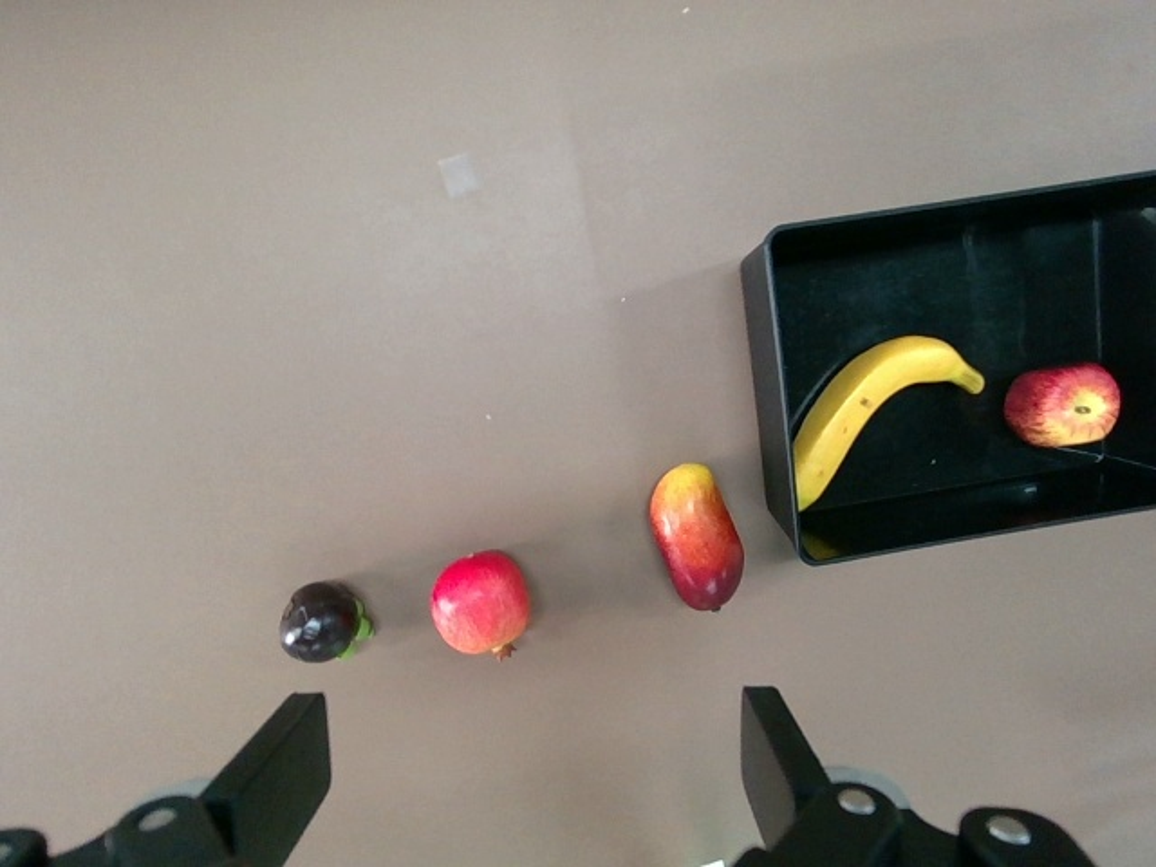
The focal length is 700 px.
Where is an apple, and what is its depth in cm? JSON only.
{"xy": [1057, 407], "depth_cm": 54.1}
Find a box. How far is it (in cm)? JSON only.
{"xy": [1034, 279], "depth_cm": 58.2}
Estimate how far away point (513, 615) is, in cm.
54.7
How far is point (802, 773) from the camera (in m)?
0.115
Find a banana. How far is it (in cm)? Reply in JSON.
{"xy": [913, 360], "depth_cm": 54.9}
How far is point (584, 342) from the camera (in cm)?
56.8
